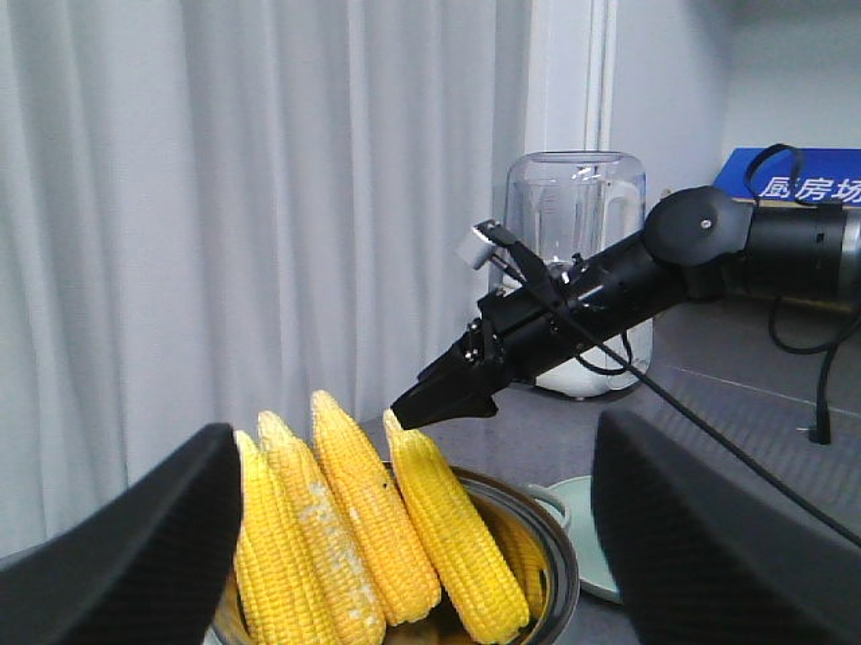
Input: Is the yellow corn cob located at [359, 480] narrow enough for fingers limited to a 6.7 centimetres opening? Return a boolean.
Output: true
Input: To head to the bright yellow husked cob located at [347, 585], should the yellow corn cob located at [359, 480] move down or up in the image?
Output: down
